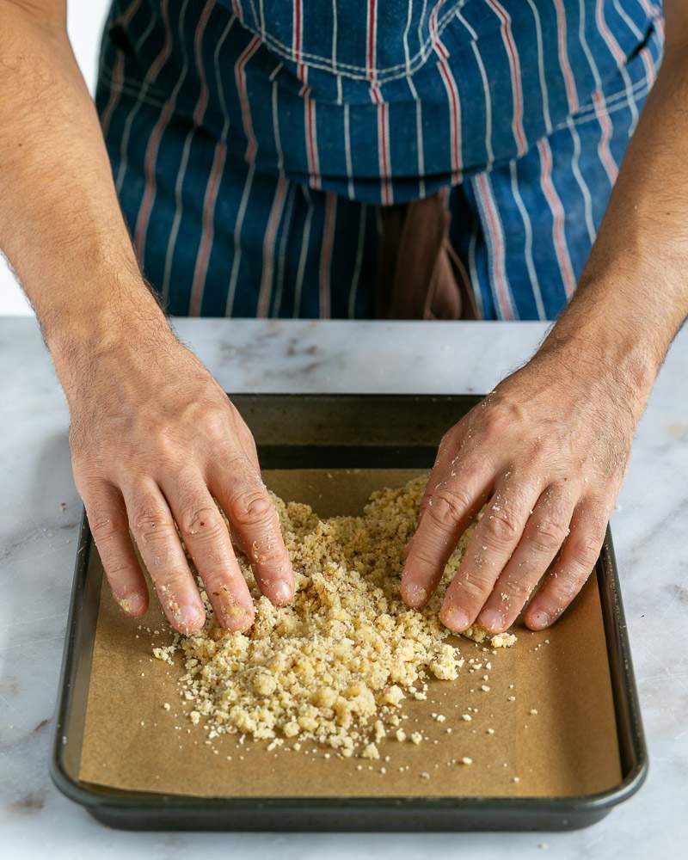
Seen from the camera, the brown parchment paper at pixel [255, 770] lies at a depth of 0.873 m.
